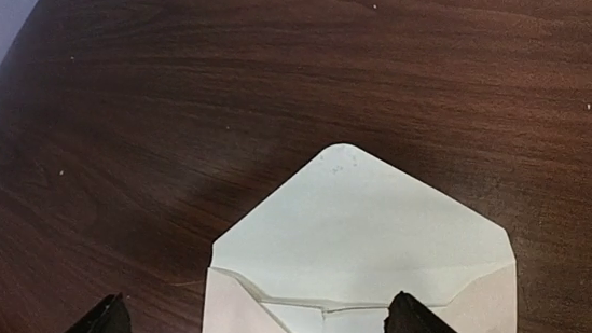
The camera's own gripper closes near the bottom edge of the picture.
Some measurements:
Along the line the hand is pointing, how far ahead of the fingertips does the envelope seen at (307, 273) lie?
6.8 cm more.
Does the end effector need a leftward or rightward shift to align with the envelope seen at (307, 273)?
Hmm, right.
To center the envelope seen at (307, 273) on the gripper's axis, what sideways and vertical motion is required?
Go 2.7 cm right and 5.3 cm down.
